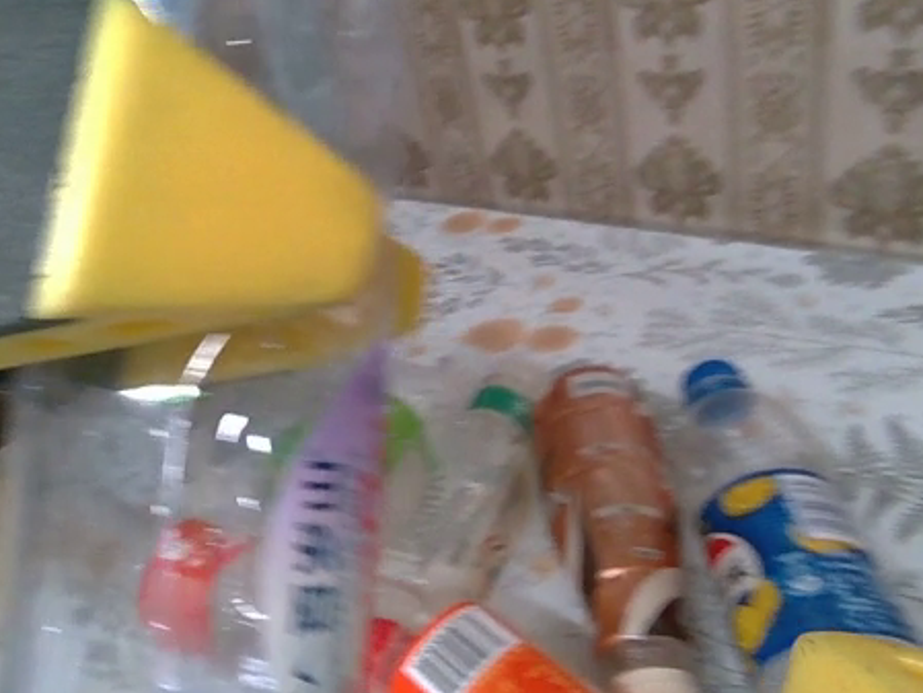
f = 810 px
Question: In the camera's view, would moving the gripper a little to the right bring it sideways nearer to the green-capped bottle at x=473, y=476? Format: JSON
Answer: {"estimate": "yes"}

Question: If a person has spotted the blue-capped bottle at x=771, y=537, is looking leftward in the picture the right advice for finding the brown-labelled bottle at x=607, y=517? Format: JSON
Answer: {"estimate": "yes"}

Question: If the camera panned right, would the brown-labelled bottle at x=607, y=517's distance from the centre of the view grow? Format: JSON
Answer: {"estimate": "no"}

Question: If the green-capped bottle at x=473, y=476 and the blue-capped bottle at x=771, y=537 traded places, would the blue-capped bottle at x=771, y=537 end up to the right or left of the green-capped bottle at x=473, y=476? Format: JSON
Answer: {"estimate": "left"}

